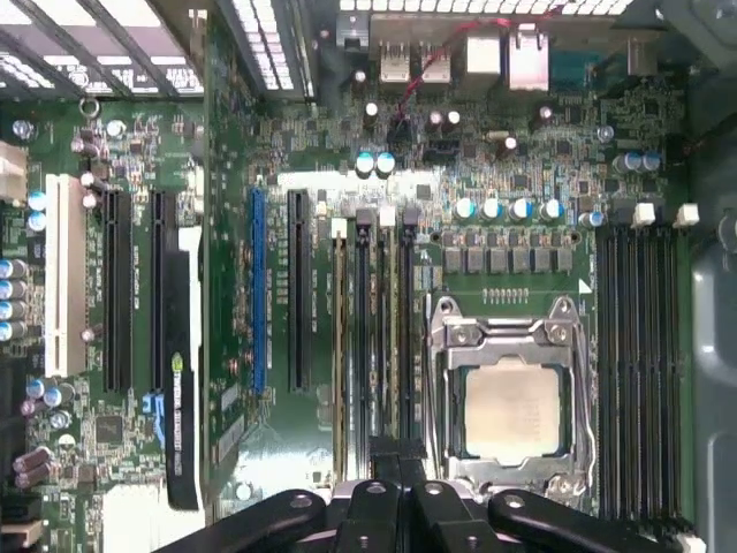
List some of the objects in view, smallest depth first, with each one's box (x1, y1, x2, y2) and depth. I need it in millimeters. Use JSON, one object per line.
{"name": "white expansion slot", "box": [44, 175, 86, 378], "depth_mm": 193}
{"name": "cylindrical capacitor", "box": [15, 463, 51, 490], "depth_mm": 193}
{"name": "cylindrical capacitor", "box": [13, 446, 52, 474], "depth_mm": 194}
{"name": "cylindrical capacitor", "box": [70, 137, 99, 158], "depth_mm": 196}
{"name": "cylindrical capacitor", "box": [43, 382, 75, 408], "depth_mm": 197}
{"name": "black expansion slot", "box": [102, 190, 132, 392], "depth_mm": 199}
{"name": "cylindrical capacitor", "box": [363, 103, 379, 130], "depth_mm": 201}
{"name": "black expansion slot", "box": [150, 191, 178, 389], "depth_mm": 201}
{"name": "blue expansion slot", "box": [250, 188, 267, 394], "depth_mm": 203}
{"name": "cylindrical capacitor", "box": [50, 410, 71, 430], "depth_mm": 203}
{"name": "cylindrical capacitor", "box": [355, 152, 375, 179], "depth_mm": 204}
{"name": "cylindrical capacitor", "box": [375, 152, 396, 179], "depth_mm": 204}
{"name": "cylindrical capacitor", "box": [481, 198, 503, 220], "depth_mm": 206}
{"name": "cylindrical capacitor", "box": [509, 198, 533, 221], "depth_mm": 206}
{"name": "cylindrical capacitor", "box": [539, 198, 564, 221], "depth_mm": 207}
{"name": "black expansion slot", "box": [288, 190, 312, 392], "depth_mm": 207}
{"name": "cylindrical capacitor", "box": [579, 211, 606, 229], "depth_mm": 208}
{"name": "cylindrical capacitor", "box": [613, 152, 643, 174], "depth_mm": 208}

